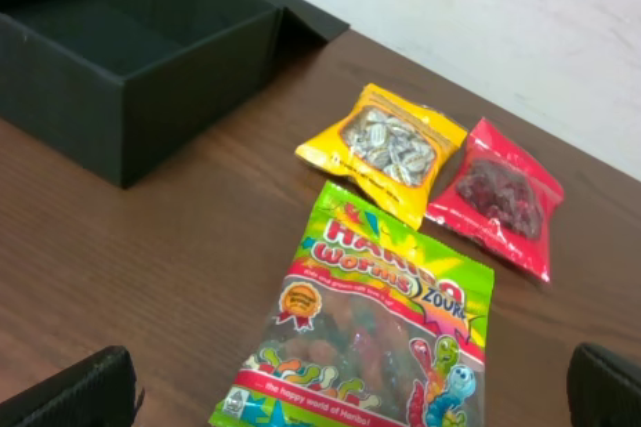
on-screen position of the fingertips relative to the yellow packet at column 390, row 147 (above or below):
below
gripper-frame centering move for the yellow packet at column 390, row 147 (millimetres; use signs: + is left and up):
[-37, -33]
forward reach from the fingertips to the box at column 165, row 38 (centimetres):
37
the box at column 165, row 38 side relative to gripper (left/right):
left
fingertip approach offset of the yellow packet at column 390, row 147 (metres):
0.30
